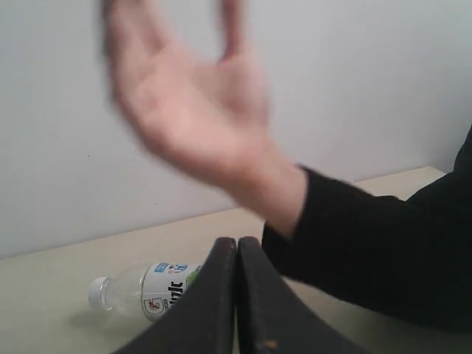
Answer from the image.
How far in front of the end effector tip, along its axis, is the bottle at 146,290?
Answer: About 0.239 m.
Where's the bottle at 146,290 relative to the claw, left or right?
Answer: Left.
